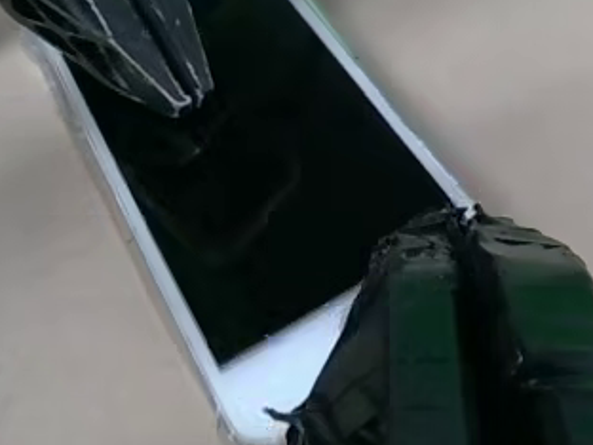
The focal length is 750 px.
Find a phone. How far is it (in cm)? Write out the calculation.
Location: (257, 202)
Edges: (135, 254), (385, 98)
Apparent size = √((385 - 135)² + (254 - 98)²) = 295 px
Real size ≈ 6.0 cm
Depth = focal length × real size / apparent size = 750 × 6.0 / 295 = 15.3 cm
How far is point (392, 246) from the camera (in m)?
0.088
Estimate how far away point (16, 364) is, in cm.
13.7
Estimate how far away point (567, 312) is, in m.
0.069
